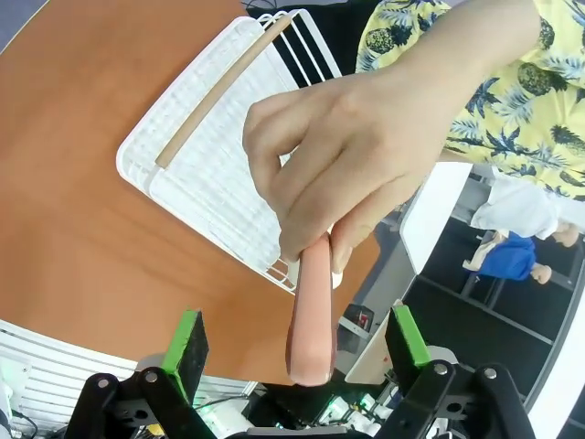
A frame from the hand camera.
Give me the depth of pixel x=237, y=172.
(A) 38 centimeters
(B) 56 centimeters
(B) 56 centimeters
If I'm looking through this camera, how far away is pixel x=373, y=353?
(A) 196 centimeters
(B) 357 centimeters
(A) 196 centimeters
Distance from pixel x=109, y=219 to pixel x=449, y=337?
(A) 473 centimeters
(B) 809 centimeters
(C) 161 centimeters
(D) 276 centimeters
(A) 473 centimeters
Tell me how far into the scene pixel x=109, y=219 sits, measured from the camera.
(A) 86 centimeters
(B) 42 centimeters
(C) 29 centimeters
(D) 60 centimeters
(B) 42 centimeters
